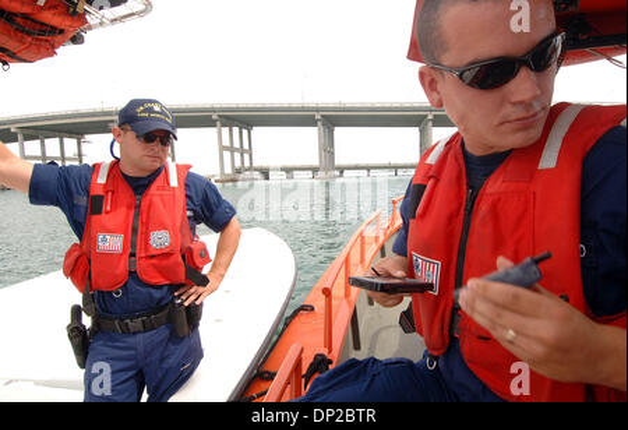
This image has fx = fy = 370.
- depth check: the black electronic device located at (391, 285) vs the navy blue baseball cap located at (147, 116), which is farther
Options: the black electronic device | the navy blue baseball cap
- the navy blue baseball cap
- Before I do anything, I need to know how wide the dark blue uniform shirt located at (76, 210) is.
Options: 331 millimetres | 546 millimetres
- 546 millimetres
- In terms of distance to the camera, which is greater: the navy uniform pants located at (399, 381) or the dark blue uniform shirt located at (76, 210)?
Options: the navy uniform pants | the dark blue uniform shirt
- the dark blue uniform shirt
